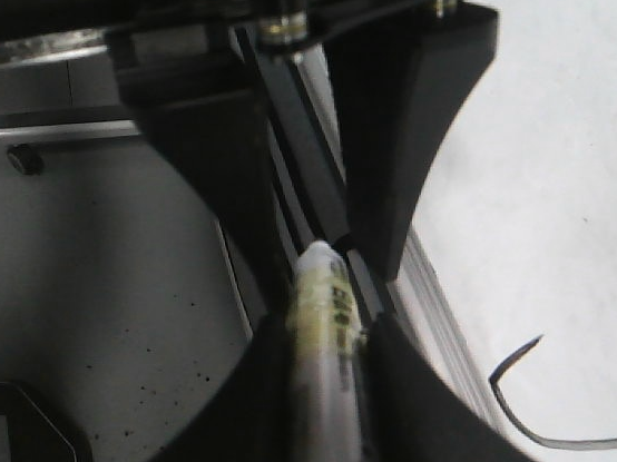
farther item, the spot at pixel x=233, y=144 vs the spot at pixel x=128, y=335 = spot at pixel x=128, y=335
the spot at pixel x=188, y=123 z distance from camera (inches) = 3.7
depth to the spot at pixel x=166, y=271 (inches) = 47.7
